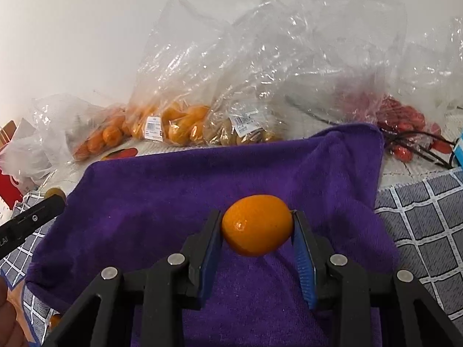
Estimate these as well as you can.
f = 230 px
[request] Determine the physical width of the small orange at x=256, y=225. [meters]
[reply] 0.034
[request] what is distance of the purple towel at x=131, y=212 to the camera
[meters]
[reply] 0.231
[request] The small orange at x=256, y=225 is how far from the camera in meters?
[reply] 0.100
